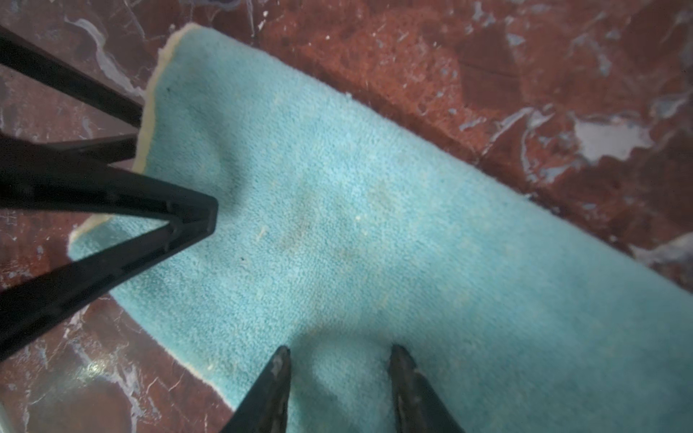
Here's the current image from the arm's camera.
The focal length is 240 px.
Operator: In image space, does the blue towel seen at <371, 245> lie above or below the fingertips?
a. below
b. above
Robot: b
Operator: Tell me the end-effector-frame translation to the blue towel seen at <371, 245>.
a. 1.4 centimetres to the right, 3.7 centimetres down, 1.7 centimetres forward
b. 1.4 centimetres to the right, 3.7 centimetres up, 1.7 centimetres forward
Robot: b
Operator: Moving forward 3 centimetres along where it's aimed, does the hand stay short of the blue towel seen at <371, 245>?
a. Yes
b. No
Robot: b
